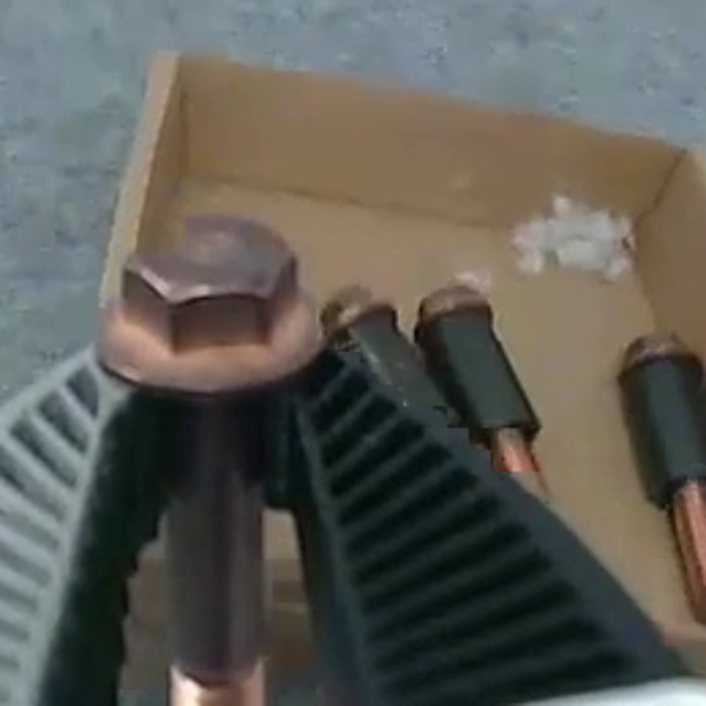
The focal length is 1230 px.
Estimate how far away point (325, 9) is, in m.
0.441
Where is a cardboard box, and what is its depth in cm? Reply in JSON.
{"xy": [399, 189], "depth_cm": 34.9}
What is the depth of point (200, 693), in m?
0.128
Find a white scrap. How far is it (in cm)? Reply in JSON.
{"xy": [584, 238], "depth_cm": 34.4}
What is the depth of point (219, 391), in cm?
10.7
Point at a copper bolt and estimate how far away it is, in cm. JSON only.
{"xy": [211, 325], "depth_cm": 10.8}
